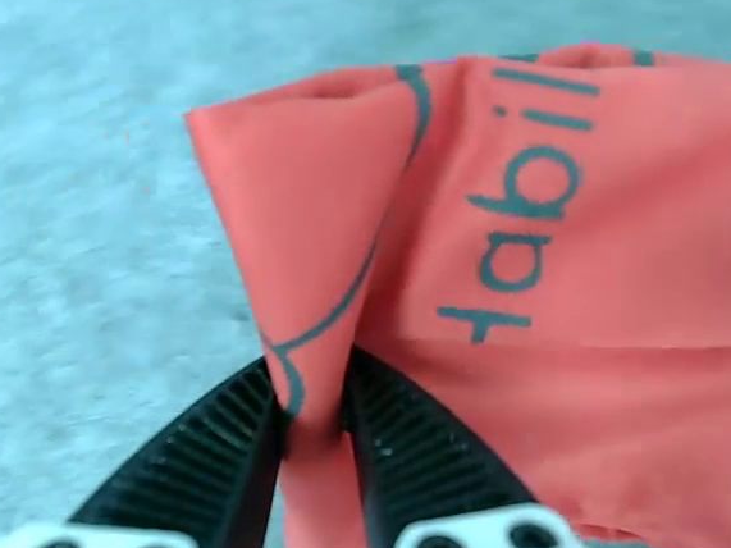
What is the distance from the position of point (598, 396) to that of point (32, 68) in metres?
0.219

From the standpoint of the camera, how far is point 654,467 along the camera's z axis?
6.19 inches

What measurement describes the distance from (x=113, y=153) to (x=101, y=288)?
52 mm

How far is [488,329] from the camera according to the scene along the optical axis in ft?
0.479

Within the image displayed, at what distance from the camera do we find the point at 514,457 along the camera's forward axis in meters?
0.155

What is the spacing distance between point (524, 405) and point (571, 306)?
0.028 metres

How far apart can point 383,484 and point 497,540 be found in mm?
20

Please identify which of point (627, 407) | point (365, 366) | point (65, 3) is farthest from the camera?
point (65, 3)

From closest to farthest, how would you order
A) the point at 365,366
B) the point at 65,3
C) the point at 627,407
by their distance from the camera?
the point at 365,366
the point at 627,407
the point at 65,3

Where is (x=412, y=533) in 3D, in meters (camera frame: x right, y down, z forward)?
(0.006, 0.032, 0.074)

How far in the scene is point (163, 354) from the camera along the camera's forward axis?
8.79 inches

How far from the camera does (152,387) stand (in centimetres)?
22.4

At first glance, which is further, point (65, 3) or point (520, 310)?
point (65, 3)

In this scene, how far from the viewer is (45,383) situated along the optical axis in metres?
0.220

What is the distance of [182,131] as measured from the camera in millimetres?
218

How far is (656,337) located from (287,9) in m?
0.168

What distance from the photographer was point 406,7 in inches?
8.77

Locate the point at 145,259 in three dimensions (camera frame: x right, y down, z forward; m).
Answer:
(-0.084, -0.006, 0.220)

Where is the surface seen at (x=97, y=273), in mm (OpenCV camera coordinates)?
(-102, 0, 219)

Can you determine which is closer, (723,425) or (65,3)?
(723,425)

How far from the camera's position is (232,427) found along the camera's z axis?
10.1cm

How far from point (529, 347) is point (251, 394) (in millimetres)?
73

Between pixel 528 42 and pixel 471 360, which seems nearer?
pixel 471 360
